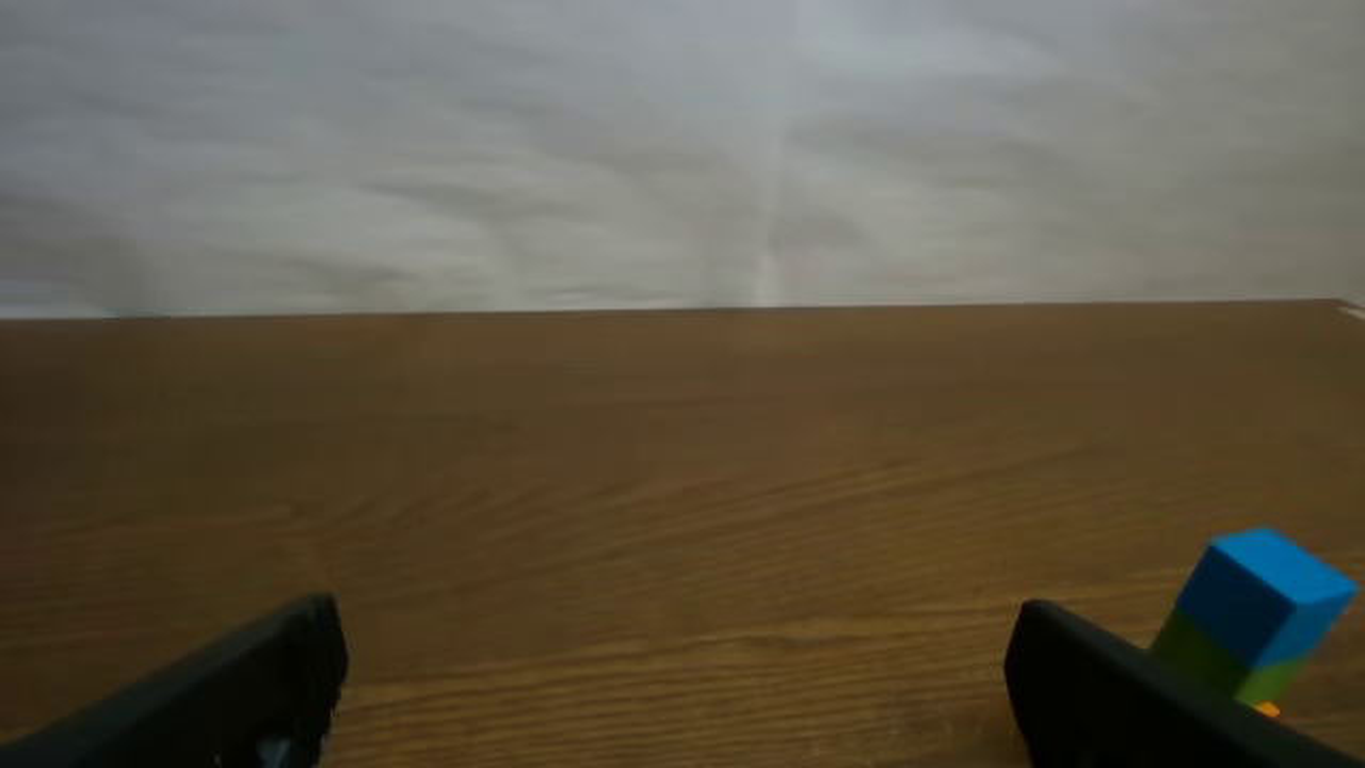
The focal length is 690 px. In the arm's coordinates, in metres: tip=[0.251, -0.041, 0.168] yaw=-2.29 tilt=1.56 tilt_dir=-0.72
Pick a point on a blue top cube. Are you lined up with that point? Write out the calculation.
Blue top cube: pixel (1261, 606)
Where the gripper would land if lowered vertically: below the picture
Gap right in the picture ≈ 0.187 m
Gap up in the picture ≈ 0.100 m
Picture right, in the arm's axes = (cos(yaw), sin(yaw)) = (cos(-2.29), sin(-2.29)) = (-0.659, -0.752)
Picture up, in the arm's axes = (-sin(yaw), cos(yaw)) = (0.752, -0.659)
Move = gap right × picture right + gap up × picture up = 0.187 × (-0.659, -0.752) + 0.100 × (0.752, -0.659) = (-0.048, -0.207) m
New position = tip + move = (0.251, -0.041) + (-0.048, -0.207) = (0.203, -0.248) m
Distance to move = √((-0.048)² + (-0.207)²) = 0.212 m
Lined up (within 0.02 m)? 0.212 ≥ 0.02, so no
